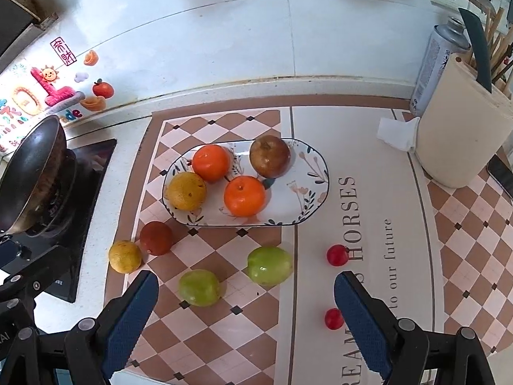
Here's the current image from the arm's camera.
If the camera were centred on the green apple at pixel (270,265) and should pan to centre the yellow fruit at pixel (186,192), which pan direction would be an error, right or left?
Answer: right
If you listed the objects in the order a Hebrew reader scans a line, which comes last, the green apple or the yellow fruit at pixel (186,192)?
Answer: the yellow fruit
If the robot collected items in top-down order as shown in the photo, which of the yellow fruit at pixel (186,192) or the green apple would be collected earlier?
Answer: the yellow fruit
